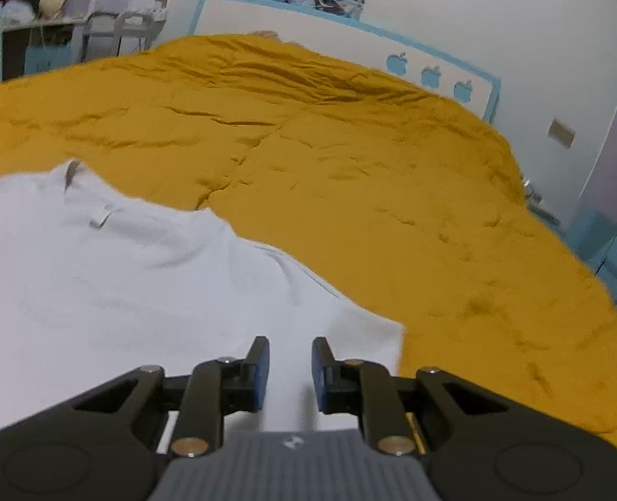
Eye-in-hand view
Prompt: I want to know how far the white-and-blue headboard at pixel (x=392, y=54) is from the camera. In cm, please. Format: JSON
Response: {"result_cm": 144.4}

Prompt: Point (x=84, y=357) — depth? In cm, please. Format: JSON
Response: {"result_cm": 14.3}

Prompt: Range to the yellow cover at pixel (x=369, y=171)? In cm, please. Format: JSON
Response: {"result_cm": 64.5}

